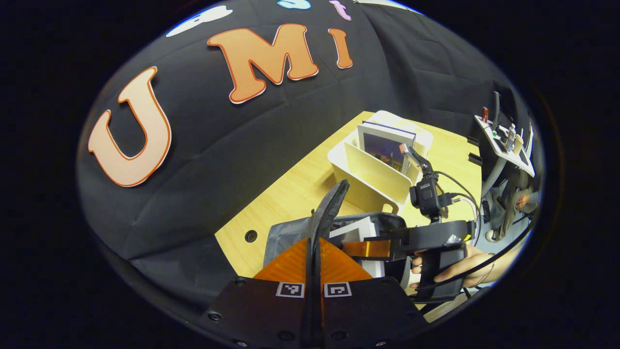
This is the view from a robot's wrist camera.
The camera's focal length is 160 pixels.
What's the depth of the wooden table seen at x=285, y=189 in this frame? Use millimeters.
618 mm
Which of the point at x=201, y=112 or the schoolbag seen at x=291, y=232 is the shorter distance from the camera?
The point at x=201, y=112
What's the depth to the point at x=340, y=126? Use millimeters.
807 mm
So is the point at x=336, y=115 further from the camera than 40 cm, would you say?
Yep
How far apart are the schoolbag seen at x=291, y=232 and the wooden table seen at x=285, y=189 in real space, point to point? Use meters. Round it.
0.23 m
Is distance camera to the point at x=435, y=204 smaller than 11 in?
Yep
